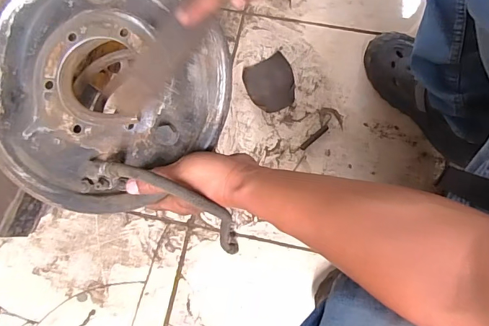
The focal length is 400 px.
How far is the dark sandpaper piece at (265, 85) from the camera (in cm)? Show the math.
Edge pixels: (259, 61), (283, 109)
Physical span: about 9.8 cm
Apparent span = sqrt((283 - 259)^2 + (109 - 61)^2) = 54 px
Depth = focal length * physical span / apparent span = 400 * 9.8 / 54 = 72.6 cm
